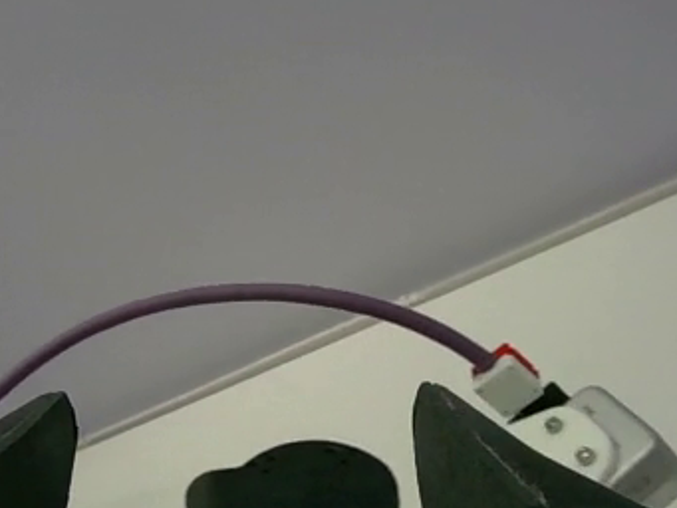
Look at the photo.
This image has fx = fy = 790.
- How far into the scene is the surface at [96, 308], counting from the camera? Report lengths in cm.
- approximately 99.5 cm
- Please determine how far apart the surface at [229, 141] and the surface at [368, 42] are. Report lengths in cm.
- approximately 18.1 cm
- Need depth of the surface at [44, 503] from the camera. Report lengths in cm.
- approximately 12.3 cm
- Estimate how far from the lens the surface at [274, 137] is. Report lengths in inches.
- approximately 32.1 in
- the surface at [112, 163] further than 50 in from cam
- no
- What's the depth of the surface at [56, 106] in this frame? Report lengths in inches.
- approximately 32.7 in
